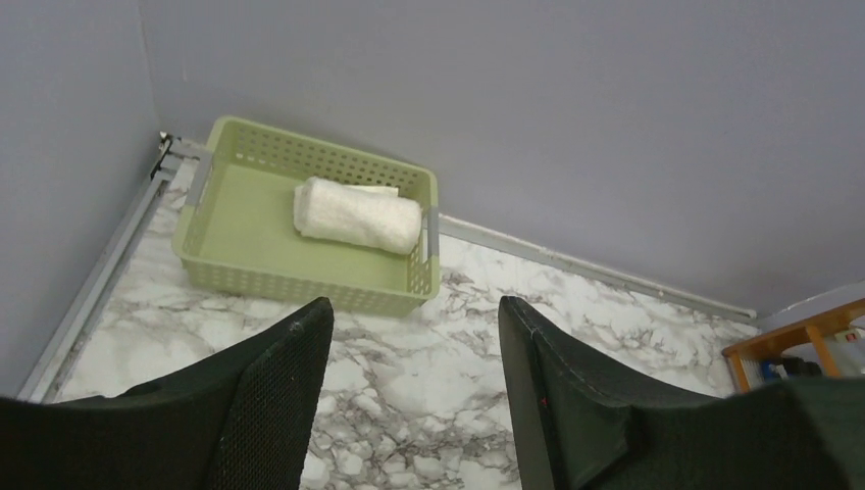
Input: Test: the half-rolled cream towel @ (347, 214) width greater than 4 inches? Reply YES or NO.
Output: NO.
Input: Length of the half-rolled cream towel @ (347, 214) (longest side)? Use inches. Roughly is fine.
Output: About 7 inches.
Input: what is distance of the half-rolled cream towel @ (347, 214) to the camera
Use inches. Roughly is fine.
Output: About 22 inches.
